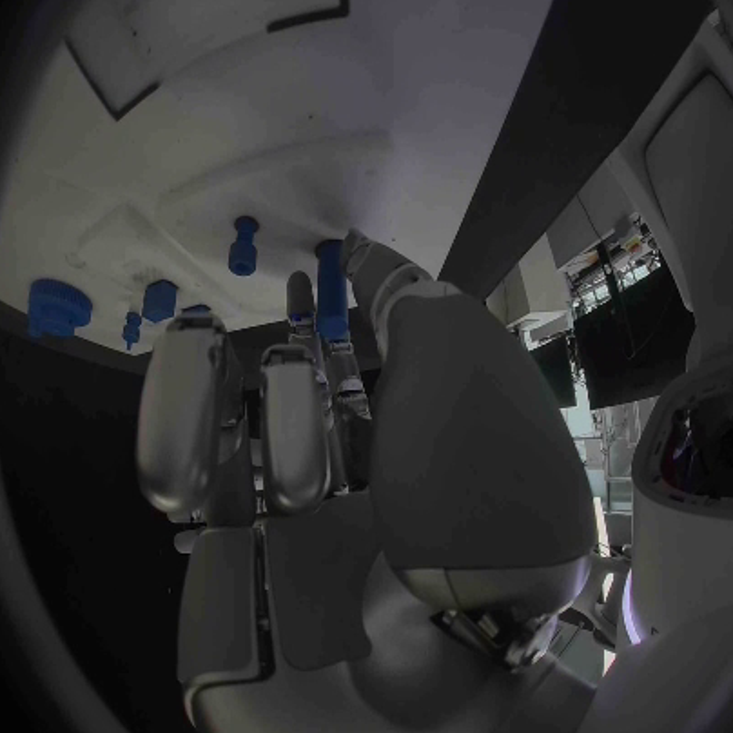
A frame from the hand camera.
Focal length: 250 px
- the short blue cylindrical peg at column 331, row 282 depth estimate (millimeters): 131
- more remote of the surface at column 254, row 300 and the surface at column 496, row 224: surface at column 254, row 300
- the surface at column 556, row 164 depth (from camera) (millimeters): 93
